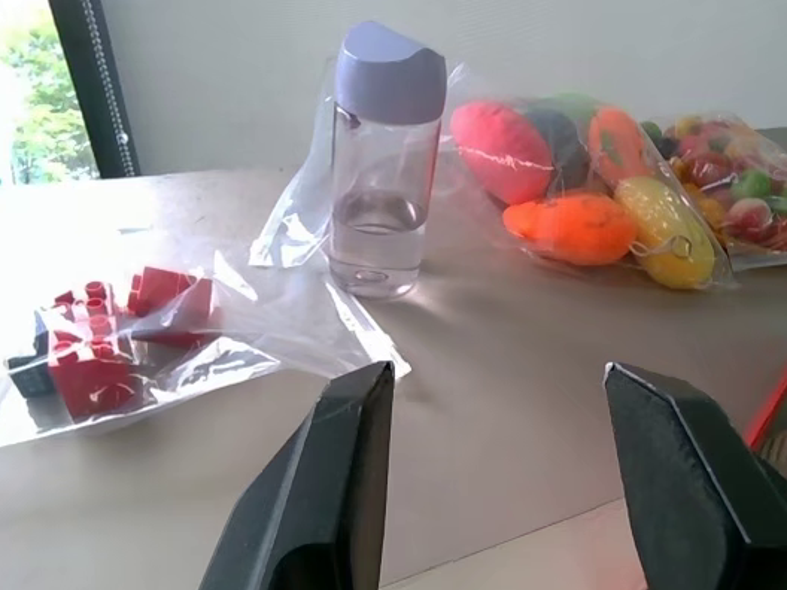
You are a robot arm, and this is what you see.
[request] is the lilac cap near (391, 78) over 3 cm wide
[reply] yes
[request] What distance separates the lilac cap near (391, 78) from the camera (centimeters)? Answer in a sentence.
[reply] The distance from the camera to the lilac cap near (391, 78) is 26.6 cm.
